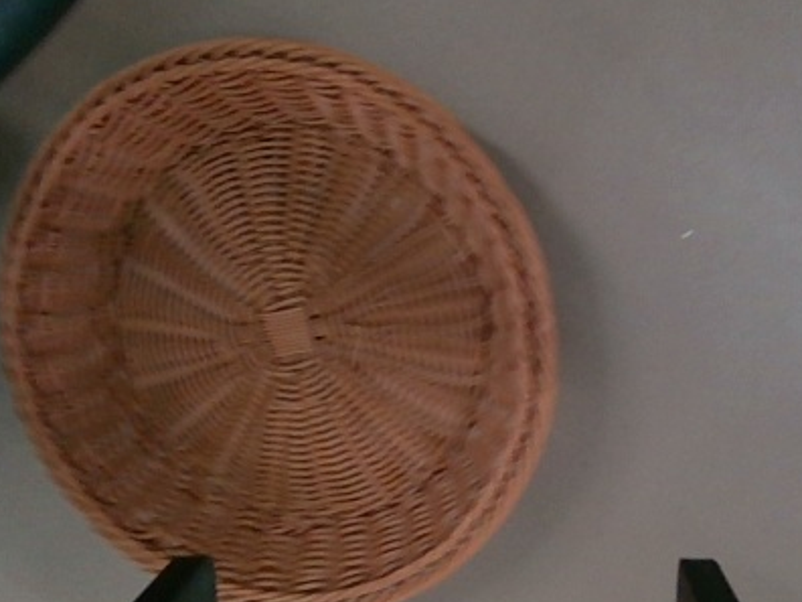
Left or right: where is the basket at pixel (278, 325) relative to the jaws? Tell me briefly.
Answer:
Left, that's it.
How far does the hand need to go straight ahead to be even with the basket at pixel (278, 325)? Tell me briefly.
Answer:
The basket at pixel (278, 325): 26.4 centimeters.
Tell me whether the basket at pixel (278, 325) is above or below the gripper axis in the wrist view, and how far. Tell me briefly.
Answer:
0.4 centimeters up relative to the gripper axis.
